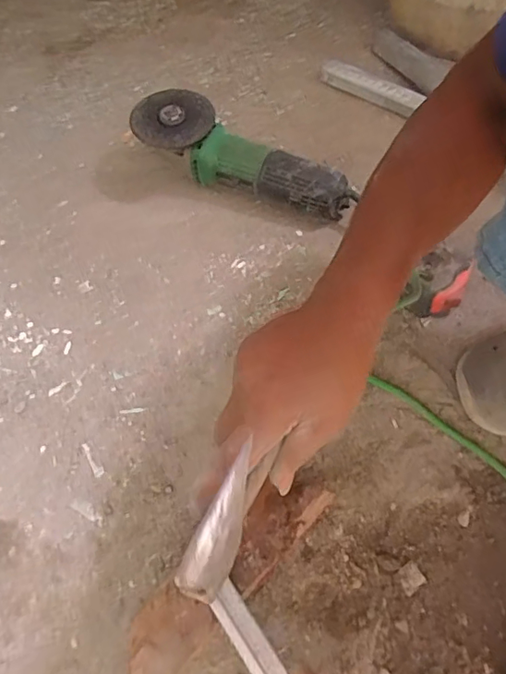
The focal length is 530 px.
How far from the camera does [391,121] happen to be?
67.3 cm

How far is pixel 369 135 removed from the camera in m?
0.671

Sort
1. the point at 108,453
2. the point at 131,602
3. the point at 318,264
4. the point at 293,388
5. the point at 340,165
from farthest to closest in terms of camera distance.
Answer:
the point at 340,165
the point at 318,264
the point at 108,453
the point at 131,602
the point at 293,388

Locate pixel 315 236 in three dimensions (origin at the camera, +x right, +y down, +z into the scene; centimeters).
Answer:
(7.5, -12.2, 60.7)

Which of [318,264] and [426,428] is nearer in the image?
[426,428]

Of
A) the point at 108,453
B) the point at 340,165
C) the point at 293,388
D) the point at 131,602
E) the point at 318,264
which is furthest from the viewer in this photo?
the point at 340,165

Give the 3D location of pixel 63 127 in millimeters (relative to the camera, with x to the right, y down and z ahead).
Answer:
(-265, -300, 732)

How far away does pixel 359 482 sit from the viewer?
0.480 m

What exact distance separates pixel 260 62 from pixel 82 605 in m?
0.713

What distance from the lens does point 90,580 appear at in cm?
46.3

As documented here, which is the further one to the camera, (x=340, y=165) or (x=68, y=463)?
(x=340, y=165)

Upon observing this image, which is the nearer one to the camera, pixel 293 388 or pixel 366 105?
pixel 293 388

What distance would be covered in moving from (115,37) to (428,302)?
66.4cm

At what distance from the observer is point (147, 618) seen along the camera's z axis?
16.34 inches

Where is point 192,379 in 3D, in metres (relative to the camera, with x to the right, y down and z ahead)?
(-0.056, 0.036, 0.533)

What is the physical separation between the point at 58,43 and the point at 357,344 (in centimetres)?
75.8

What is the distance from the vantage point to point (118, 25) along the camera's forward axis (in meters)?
0.821

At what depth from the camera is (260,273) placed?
0.589 metres

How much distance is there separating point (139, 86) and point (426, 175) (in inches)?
21.95

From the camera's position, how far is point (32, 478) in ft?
1.669

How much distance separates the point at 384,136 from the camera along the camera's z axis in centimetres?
66.5

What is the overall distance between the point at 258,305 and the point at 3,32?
26.63 inches

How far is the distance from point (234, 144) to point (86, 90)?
30.7cm
